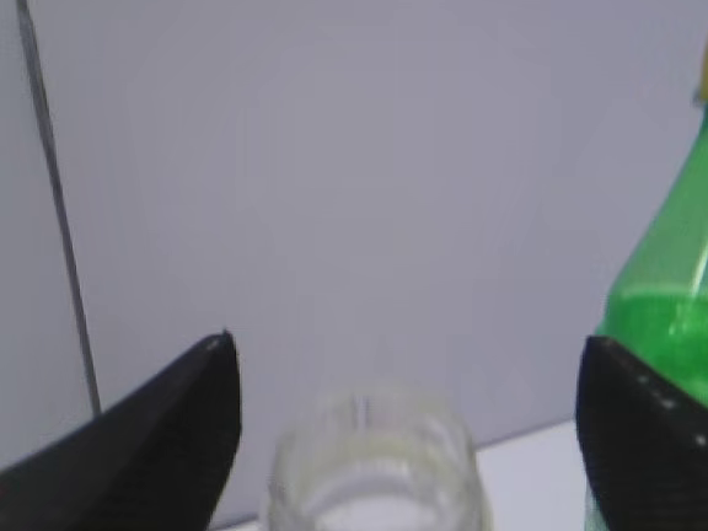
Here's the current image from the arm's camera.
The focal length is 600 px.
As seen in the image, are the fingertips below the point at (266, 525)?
No.
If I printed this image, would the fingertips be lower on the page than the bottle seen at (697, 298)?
Yes.
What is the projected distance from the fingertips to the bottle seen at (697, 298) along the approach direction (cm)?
Roughly 4.3cm.
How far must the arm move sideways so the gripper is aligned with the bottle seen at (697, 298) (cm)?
It's 7.7cm right.
